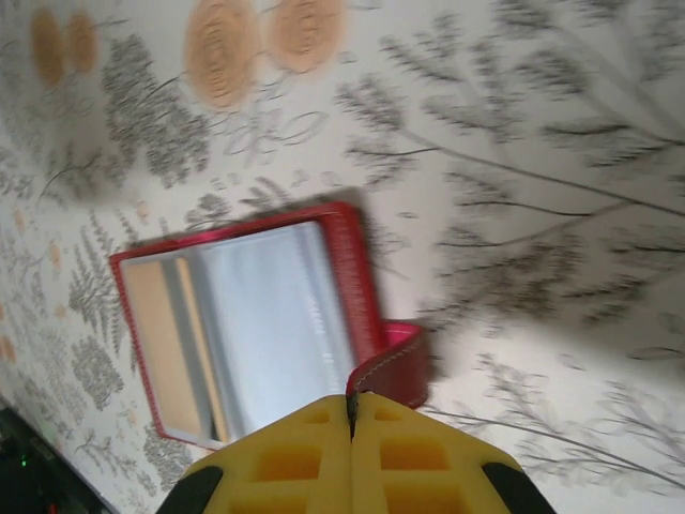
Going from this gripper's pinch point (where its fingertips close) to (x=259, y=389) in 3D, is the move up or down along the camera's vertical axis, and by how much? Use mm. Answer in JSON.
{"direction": "down", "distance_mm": 18}

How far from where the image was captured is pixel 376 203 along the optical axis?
13.0 cm

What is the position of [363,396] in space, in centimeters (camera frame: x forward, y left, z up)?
(8.7, -0.4, -2.9)

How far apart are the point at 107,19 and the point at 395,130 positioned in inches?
6.40

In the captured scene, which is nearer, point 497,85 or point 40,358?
point 497,85

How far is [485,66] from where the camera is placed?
4.08 inches

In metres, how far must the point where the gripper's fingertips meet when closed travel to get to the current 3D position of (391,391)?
0.023

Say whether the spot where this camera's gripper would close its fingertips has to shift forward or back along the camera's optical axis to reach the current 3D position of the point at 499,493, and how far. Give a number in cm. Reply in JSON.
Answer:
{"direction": "back", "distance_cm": 3.8}

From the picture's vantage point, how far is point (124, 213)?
219 millimetres

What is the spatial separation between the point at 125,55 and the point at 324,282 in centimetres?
14.7

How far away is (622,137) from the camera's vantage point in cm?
9.1

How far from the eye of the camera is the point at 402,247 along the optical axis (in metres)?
0.128

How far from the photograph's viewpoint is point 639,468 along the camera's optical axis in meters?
0.102

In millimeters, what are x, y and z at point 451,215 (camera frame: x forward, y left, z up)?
(117, -29, 11)

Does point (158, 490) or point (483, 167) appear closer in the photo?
point (483, 167)

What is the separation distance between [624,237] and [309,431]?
8.1cm

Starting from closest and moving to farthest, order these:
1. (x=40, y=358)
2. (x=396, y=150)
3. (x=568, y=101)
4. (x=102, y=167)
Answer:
1. (x=568, y=101)
2. (x=396, y=150)
3. (x=102, y=167)
4. (x=40, y=358)

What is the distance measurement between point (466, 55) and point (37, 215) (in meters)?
0.306

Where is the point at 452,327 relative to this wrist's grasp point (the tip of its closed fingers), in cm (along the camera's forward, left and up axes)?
(3.0, -3.0, 1.5)

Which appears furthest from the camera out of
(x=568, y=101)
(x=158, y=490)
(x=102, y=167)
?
(x=158, y=490)

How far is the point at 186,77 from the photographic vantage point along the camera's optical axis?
169 millimetres

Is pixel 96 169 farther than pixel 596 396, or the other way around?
pixel 96 169

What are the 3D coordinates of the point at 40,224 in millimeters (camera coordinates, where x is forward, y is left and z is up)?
(288, 213, 23)

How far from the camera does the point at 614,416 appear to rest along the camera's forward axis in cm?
10.3

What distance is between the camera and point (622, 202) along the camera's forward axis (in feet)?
0.305

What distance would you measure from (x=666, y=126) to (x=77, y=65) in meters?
0.256

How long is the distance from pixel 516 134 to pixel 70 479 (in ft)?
1.411
